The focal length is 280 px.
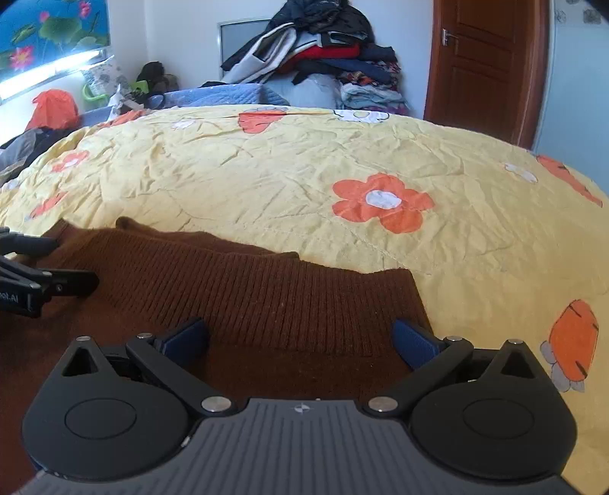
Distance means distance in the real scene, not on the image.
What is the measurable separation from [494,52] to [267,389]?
253.1cm

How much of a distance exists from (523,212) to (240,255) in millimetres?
284

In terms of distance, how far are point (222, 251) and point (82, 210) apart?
0.221 m

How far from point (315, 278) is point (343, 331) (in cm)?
3.9

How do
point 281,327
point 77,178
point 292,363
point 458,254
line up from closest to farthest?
point 292,363 → point 281,327 → point 458,254 → point 77,178

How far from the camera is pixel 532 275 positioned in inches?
6.55

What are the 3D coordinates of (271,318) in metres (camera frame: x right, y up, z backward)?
(-0.016, -0.032, -0.144)

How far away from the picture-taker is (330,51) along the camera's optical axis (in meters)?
1.411

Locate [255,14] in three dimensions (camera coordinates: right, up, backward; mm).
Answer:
(-380, 1993, -1692)

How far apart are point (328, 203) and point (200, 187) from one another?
0.427 ft

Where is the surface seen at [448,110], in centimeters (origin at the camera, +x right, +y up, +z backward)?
(114.4, 113.4, -180.5)

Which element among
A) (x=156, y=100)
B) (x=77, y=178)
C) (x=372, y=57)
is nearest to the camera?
(x=77, y=178)

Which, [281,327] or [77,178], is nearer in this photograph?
[281,327]

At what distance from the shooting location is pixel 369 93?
1.573 metres

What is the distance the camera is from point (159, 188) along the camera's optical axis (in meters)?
0.276

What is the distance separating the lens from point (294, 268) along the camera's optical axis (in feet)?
0.550

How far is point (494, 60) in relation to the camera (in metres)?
1.410

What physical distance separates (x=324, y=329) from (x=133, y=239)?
0.506ft

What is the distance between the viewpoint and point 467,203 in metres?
0.242

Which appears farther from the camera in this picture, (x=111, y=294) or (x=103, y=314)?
(x=111, y=294)

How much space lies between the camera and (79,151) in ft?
1.439

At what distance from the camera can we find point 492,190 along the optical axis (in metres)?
0.265

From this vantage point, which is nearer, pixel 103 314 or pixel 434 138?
pixel 103 314
